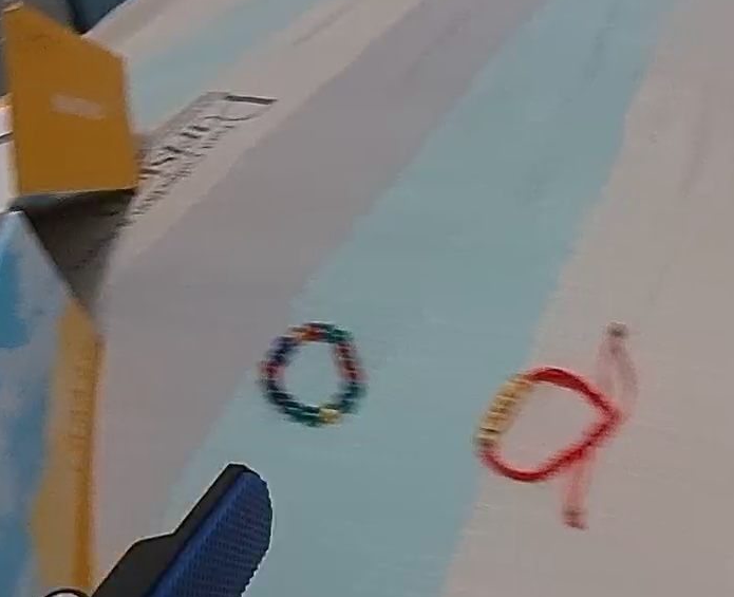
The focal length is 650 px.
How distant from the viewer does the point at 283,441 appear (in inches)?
13.33

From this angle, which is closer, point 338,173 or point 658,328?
point 658,328

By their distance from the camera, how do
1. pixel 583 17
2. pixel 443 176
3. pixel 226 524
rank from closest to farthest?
1. pixel 226 524
2. pixel 443 176
3. pixel 583 17

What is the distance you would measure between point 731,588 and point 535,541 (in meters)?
0.090

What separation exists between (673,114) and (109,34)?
2.526 feet

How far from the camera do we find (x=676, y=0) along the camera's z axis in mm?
623

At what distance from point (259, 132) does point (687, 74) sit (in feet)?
1.300

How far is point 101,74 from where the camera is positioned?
0.483m

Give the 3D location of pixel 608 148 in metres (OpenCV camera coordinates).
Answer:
(0.180, -0.115, 0.461)

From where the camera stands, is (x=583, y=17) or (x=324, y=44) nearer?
(x=583, y=17)

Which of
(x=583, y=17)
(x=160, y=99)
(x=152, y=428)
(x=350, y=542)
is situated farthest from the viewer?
(x=160, y=99)

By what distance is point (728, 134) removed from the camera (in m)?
0.449

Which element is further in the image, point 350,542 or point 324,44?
point 324,44

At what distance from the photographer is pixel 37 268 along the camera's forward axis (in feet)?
1.140

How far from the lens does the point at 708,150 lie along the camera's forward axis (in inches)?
17.35

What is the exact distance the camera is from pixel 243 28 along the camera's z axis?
30.19 inches

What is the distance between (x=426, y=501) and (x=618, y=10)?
1.903 feet

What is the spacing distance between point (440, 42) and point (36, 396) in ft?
1.683

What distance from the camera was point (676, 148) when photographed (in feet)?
1.469

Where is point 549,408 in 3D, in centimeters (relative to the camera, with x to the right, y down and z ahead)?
(9.0, 5.5, 31.1)

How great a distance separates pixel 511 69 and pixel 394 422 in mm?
384

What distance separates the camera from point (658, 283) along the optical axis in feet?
1.173

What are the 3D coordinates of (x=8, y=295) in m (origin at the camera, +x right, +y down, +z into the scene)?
(-0.194, -0.001, 0.311)
